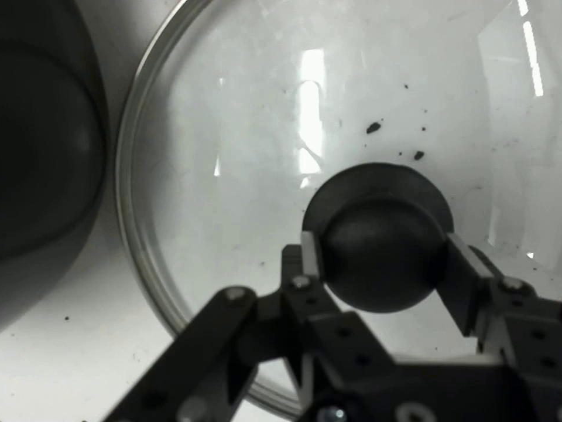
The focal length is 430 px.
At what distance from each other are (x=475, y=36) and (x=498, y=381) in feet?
0.500

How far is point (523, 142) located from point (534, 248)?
0.052 meters

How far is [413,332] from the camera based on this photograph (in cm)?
22.5

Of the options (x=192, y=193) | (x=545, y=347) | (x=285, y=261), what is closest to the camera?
(x=545, y=347)

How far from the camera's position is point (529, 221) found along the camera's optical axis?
202mm

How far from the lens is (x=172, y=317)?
238mm

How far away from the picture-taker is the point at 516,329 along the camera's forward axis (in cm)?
9.7

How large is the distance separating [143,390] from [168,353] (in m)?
0.011

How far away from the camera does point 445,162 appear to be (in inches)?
7.91

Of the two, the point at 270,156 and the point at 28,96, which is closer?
the point at 28,96

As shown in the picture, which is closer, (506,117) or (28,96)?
(28,96)

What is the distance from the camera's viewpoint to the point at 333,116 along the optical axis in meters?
0.204

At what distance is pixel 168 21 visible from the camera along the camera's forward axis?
195mm

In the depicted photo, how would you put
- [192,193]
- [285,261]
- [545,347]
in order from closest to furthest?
[545,347] < [285,261] < [192,193]

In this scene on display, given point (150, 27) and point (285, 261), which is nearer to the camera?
point (285, 261)

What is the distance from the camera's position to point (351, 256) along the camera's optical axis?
15.2 centimetres

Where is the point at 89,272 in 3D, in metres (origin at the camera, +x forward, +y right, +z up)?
(0.254, -0.111, -0.036)

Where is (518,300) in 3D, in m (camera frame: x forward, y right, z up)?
(0.117, 0.066, -0.025)

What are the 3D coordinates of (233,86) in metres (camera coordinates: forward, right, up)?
(0.209, -0.023, 0.060)

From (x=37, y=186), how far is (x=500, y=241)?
0.662ft

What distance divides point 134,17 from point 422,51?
0.136m

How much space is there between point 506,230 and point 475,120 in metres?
0.056

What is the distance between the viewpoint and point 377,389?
0.078m
